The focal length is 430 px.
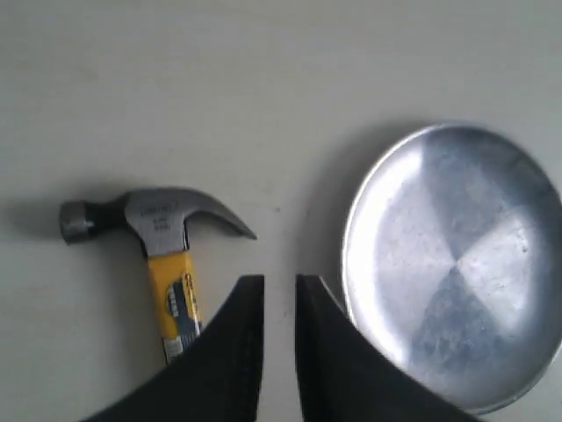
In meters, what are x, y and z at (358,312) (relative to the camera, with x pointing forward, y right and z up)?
(0.290, 0.053, -0.081)

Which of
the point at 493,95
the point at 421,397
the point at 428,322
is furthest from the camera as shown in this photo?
the point at 493,95

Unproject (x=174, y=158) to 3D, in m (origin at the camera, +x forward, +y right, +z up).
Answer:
(0.274, -0.067, 0.021)

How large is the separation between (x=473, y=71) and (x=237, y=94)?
190mm

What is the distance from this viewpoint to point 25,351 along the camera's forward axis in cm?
24.4

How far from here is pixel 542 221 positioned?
33.5cm

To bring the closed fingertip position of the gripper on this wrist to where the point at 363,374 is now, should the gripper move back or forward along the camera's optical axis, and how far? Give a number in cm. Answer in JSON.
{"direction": "back", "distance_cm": 4.8}

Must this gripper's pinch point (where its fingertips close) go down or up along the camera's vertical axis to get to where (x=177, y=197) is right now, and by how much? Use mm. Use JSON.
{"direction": "up", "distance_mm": 28}

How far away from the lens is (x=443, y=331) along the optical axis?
0.312 meters

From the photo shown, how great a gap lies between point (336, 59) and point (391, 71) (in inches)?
1.72

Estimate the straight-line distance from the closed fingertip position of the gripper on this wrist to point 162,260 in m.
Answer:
0.145

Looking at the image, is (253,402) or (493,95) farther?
(493,95)

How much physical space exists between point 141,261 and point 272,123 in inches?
4.82

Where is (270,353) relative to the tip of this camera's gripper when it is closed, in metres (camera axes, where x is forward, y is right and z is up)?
(0.161, -0.008, -0.073)

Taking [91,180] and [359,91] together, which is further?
[359,91]

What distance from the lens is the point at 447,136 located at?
12.36 inches

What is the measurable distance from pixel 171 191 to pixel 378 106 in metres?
0.162

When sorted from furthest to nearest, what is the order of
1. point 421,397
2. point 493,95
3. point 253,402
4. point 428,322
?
point 493,95, point 428,322, point 253,402, point 421,397

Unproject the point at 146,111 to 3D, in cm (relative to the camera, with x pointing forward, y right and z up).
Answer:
(27.2, -8.4, 5.0)

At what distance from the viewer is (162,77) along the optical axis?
0.276 metres

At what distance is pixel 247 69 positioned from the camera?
11.47 inches

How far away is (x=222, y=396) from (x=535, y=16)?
41.0 cm

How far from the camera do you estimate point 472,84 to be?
340 millimetres

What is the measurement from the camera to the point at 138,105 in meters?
0.271

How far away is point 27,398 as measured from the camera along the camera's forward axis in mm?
242

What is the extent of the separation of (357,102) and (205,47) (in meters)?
0.113

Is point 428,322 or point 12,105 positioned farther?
point 428,322
